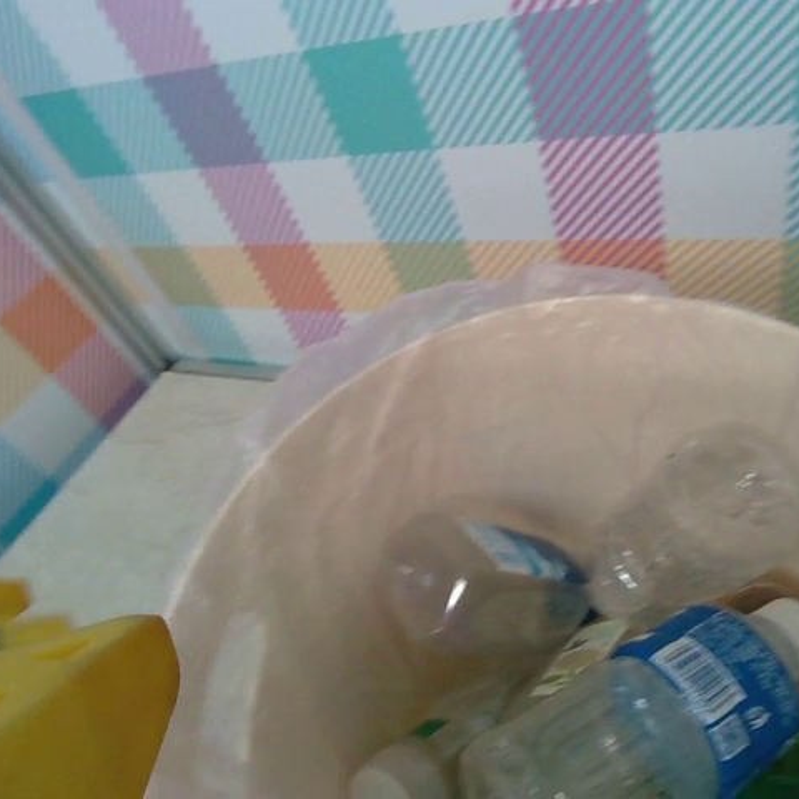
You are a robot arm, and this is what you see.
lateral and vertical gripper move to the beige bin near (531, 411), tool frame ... 2 centimetres to the right; 7 centimetres down
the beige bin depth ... 32 centimetres
